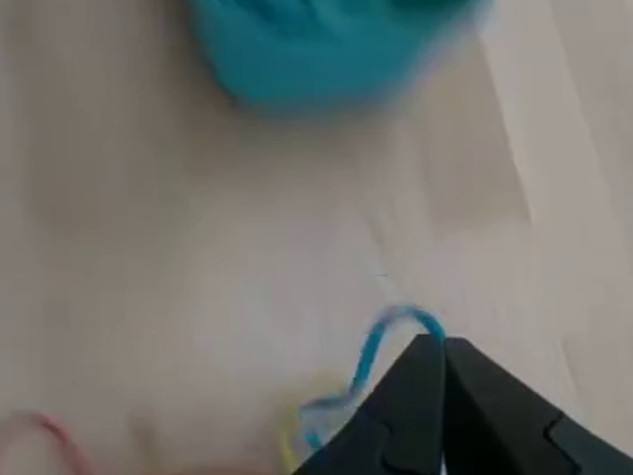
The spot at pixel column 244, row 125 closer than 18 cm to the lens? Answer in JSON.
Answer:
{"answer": false}
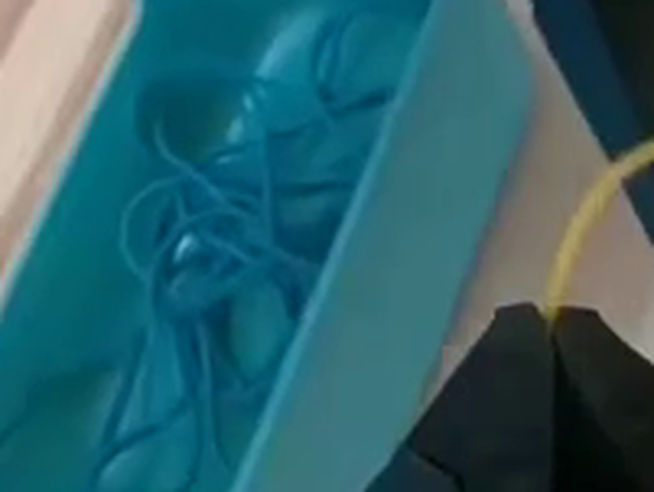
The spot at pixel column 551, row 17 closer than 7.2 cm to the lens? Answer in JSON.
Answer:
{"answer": false}
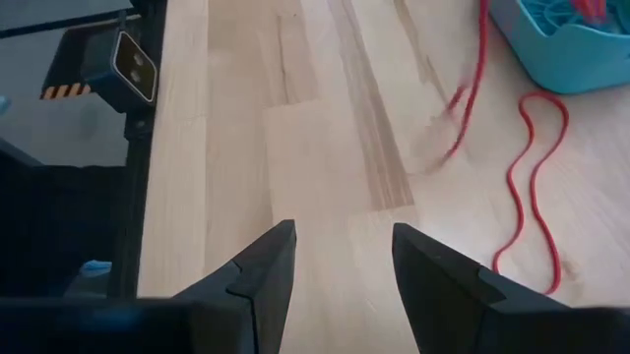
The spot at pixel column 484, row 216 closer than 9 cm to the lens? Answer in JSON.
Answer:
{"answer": false}
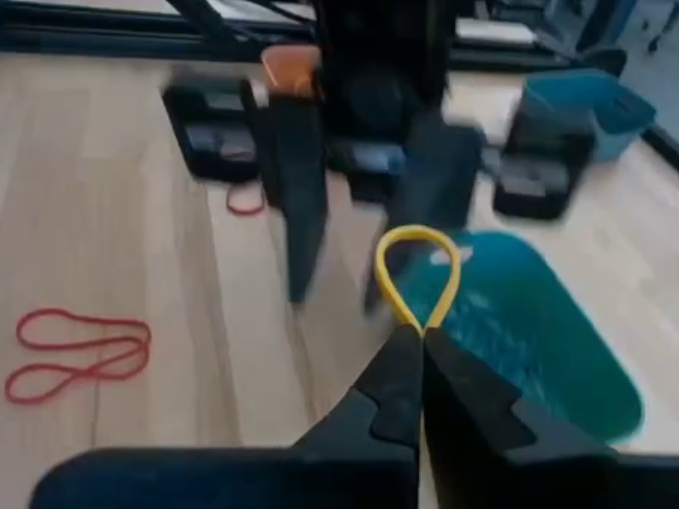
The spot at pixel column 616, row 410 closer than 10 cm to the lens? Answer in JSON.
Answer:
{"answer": false}
